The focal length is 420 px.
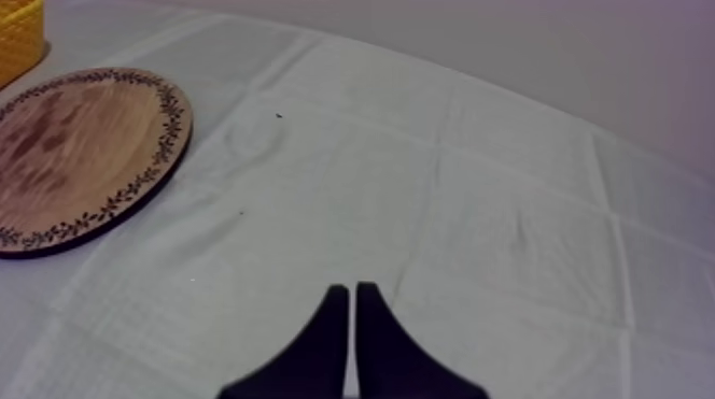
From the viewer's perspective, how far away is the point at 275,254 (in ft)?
1.01

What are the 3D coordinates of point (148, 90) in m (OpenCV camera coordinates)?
(-0.228, -0.118, 0.403)

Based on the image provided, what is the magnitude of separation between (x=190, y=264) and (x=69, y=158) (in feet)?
0.57

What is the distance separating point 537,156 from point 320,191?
279 mm

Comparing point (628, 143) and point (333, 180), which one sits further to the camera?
point (628, 143)

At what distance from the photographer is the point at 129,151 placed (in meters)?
0.34

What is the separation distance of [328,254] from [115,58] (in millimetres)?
395

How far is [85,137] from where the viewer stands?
344mm

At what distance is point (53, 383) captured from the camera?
19.6 cm

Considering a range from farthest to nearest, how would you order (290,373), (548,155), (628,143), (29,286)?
(628,143)
(548,155)
(29,286)
(290,373)

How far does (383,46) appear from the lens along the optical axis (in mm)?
584

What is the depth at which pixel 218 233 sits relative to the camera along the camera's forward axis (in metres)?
0.31

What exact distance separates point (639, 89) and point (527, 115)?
0.681 feet

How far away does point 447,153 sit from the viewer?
436 millimetres

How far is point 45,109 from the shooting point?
14.25 inches

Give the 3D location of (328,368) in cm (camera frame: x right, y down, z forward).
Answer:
(-0.5, 3.0, 7.1)

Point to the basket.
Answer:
[16,34]

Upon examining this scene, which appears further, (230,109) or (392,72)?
(392,72)
